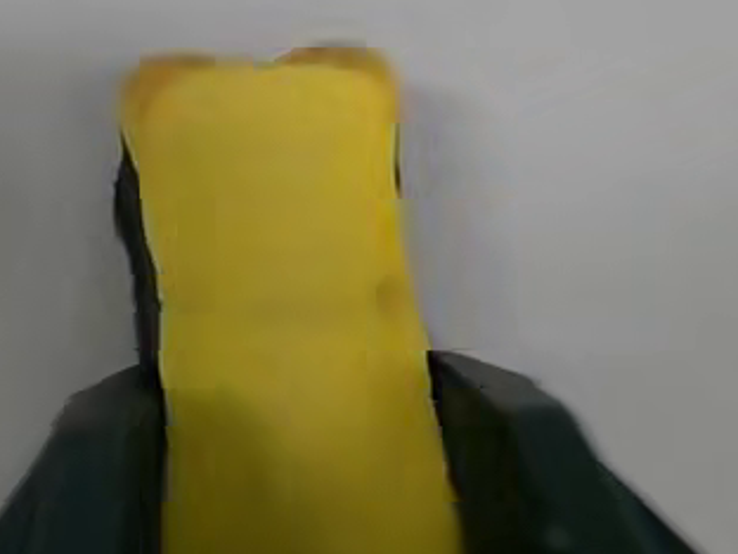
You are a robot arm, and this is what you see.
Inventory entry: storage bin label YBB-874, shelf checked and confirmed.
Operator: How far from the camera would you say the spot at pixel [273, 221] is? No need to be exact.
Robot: 4 inches
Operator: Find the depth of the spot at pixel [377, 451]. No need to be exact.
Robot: 4 inches
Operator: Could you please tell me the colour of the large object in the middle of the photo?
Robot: The large object in the middle is yellow.
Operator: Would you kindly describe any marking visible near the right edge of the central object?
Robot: A small, faint darker spot
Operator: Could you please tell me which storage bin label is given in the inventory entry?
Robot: The storage bin label given is YBB-874.
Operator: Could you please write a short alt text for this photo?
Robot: A blurry close-up shows a yellow object between dark gripper fingers against a pale grey surface.
